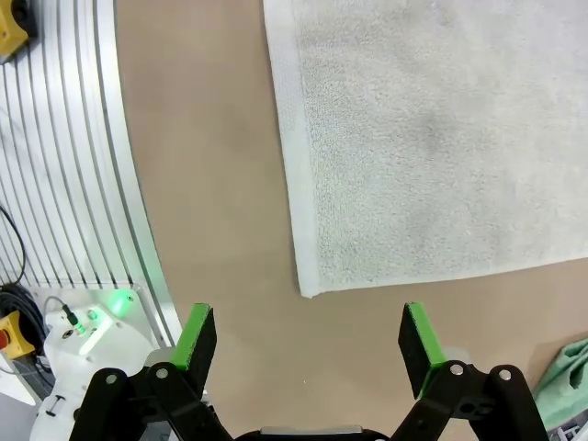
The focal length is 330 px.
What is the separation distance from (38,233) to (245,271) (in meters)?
0.390

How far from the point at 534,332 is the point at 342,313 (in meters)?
0.214

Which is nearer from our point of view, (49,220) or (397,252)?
(397,252)

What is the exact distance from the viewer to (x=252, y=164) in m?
0.212

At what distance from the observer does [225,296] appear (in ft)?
0.836

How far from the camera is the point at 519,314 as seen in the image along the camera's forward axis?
0.260 meters

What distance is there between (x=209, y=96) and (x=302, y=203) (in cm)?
9.3

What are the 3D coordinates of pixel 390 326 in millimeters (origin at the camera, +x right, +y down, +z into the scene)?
(79, 84, 264)

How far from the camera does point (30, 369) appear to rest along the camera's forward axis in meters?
0.460

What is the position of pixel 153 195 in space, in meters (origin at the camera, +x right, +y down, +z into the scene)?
(-0.101, -0.022, 0.221)

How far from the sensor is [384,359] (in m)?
0.281

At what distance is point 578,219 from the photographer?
0.713 feet

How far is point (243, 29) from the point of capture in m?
0.177

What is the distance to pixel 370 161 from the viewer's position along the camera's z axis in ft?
0.684

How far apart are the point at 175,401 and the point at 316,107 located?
0.573 feet

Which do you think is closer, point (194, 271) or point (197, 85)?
point (197, 85)

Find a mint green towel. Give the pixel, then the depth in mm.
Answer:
(568, 365), 272 mm

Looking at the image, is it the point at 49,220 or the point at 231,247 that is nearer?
the point at 231,247
